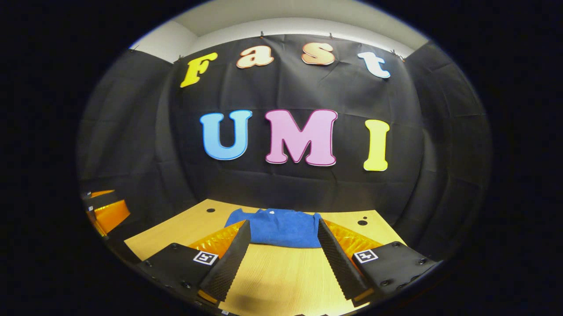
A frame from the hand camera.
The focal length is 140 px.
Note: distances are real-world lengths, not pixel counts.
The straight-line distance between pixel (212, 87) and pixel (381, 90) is one thousand thirty-three millimetres.
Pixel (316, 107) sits six hundred fifty-one millimetres from the camera.
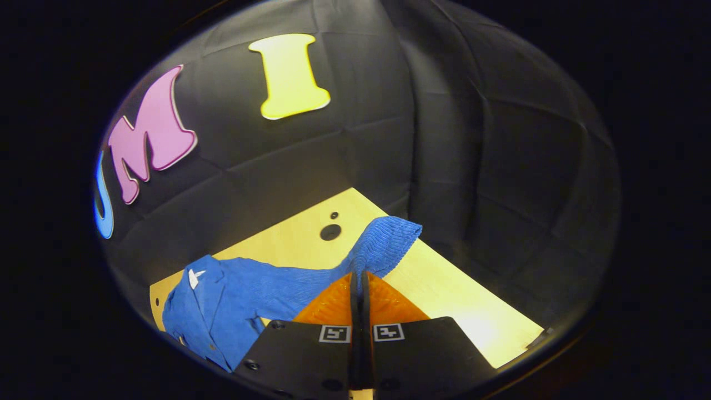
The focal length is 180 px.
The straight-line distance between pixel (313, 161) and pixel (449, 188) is five hundred sixteen millimetres.
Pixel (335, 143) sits four hundred fifty-seven millimetres from the camera.
